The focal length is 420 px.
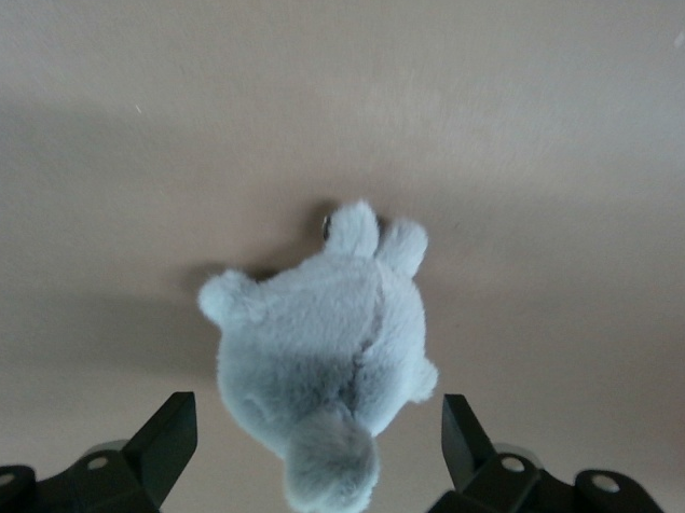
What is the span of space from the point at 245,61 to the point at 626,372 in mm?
290

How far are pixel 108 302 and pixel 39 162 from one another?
6.6 cm

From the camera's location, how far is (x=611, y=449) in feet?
0.937

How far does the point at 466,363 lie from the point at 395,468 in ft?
0.260

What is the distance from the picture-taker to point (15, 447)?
0.204 metres

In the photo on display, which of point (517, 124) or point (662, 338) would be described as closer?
point (517, 124)

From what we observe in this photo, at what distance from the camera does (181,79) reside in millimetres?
174

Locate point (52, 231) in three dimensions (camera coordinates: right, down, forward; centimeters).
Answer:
(-12.5, -1.1, 18.0)

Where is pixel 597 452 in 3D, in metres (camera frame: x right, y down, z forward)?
(0.176, 0.135, 0.283)

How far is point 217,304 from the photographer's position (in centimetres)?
17.3

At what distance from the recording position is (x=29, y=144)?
0.557 ft

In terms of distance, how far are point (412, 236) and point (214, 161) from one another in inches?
3.84

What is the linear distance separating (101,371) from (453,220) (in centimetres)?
18.9

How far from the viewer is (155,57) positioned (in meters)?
0.170

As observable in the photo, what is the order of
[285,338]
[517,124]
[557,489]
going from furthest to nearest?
[517,124] > [285,338] > [557,489]

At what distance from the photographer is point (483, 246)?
222 mm

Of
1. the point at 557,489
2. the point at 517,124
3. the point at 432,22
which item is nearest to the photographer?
the point at 557,489

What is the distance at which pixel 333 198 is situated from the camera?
20.0 cm

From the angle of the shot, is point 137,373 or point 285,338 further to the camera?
point 137,373

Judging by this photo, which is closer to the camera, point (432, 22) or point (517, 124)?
point (432, 22)

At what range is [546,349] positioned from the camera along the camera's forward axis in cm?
25.0

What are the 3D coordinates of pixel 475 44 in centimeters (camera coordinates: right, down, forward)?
(6.1, -9.8, 19.2)

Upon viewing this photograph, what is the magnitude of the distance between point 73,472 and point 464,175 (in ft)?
0.627
